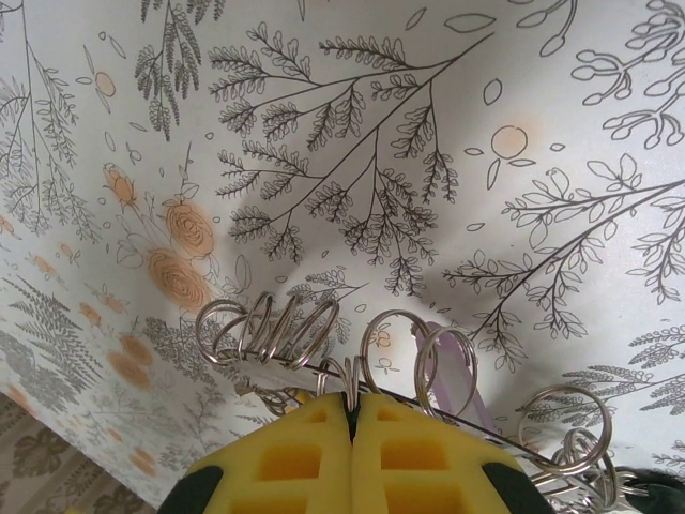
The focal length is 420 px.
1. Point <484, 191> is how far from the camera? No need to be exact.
Its depth is about 120 mm.
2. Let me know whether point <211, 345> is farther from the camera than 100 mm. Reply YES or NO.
YES
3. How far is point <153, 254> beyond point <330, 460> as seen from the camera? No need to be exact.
Estimated 146 mm.
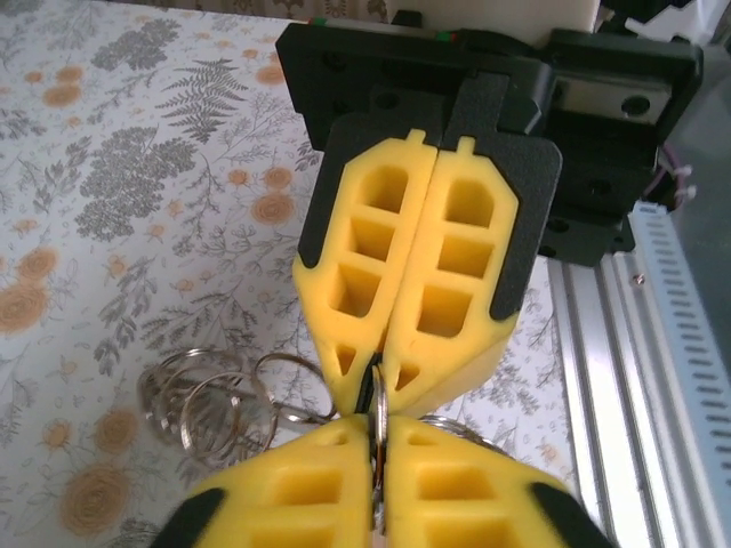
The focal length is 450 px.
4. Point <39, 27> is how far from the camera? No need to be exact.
Its depth is about 575 mm.
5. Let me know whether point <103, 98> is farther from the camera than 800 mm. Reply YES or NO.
NO
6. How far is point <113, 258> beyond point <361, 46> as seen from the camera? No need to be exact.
Estimated 268 mm.
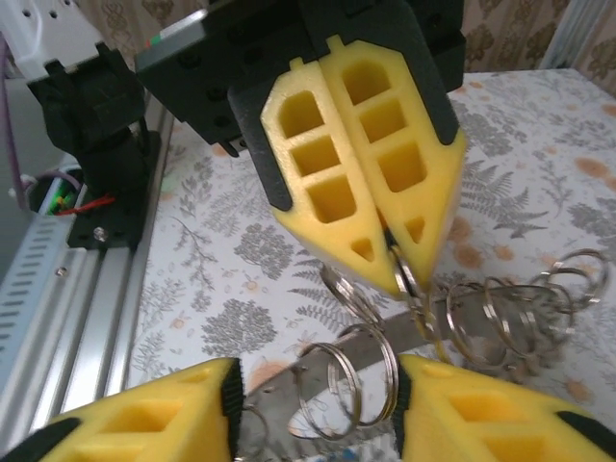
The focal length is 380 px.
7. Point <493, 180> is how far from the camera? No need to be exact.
Its depth is about 465 mm.
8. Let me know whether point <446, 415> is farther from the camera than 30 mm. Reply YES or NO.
YES
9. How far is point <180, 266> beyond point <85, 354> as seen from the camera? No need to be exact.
Estimated 62 mm.
